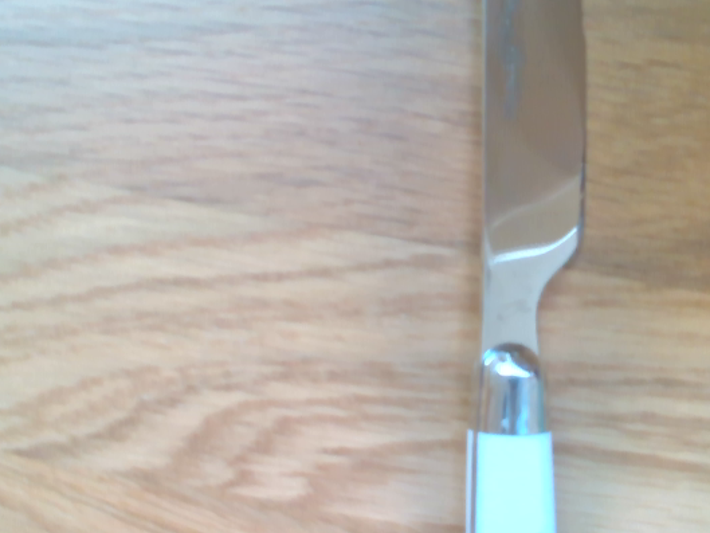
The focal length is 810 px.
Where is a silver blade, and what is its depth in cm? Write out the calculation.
Pixel: (533, 14)
Endpoints: (485, 164), (583, 165)
Apparent span = sqrt((583 - 485)^2 + (165 - 164)^2) = 98 px
Actual span ≈ 1.6 cm
Distance = focal length * actual span / apparent span = 810 * 1.6 / 98 = 13.2 cm
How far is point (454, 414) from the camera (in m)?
0.14
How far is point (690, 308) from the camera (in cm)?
13.6
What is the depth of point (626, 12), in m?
0.13
